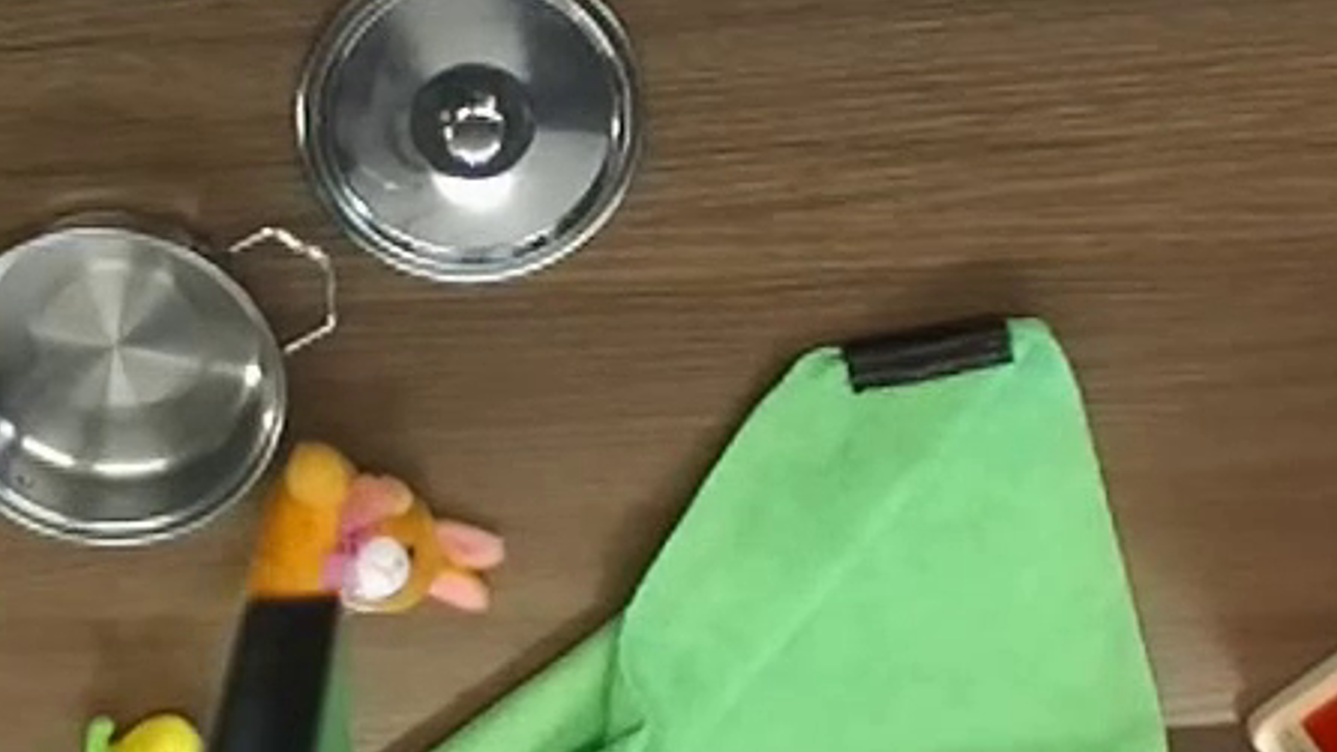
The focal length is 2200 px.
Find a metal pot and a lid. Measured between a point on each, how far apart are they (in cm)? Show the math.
Metal pot: pixel (106, 384), depth ≈ 67.8 cm
Lid: pixel (472, 121), depth ≈ 65.4 cm
Offset in the image plane ≈ 13.8 cm
Depth offset = 67.8 - 65.4 = 2.4 cm
Distance = sqrt(offset in the image plane^2 + depth offset^2) = sqrt(13.8^2 + 2.4^2) = 14.0 cm
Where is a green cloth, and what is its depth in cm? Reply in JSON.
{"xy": [855, 657], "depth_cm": 75.2}
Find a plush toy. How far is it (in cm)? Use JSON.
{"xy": [364, 540], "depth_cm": 69.3}
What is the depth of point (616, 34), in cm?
64.3
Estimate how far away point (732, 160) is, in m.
0.668
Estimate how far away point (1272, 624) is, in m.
0.763
